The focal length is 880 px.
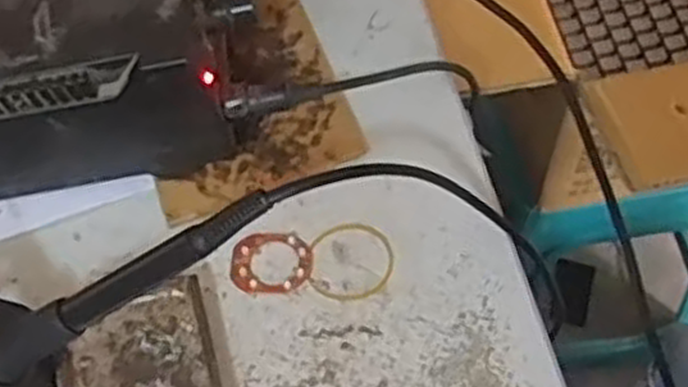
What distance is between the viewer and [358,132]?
18.21 inches

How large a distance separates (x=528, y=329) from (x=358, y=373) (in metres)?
0.084

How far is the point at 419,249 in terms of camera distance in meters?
0.435

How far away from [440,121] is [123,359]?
202 millimetres

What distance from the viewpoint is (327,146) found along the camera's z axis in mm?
457

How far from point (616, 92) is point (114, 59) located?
1.262 feet

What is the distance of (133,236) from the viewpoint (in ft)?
1.463

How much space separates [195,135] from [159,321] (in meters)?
0.090

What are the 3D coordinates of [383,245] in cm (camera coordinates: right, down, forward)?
(2.0, 2.6, 43.6)

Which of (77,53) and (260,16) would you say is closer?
(77,53)

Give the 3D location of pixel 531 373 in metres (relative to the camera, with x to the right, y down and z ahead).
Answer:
(0.087, 0.084, 0.400)

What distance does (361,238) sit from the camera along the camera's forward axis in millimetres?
438

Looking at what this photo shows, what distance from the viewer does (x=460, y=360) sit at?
40.5 cm

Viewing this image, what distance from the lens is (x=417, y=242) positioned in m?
0.437

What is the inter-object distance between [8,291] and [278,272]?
0.432ft

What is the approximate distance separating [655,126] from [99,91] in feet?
1.294

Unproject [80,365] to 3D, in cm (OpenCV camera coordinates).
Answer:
(-11.9, 7.9, 39.8)

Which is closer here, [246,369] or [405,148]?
[246,369]

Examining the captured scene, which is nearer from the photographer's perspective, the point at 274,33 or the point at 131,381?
the point at 131,381

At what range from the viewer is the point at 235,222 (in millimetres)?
320

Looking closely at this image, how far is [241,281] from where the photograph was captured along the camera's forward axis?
16.91 inches
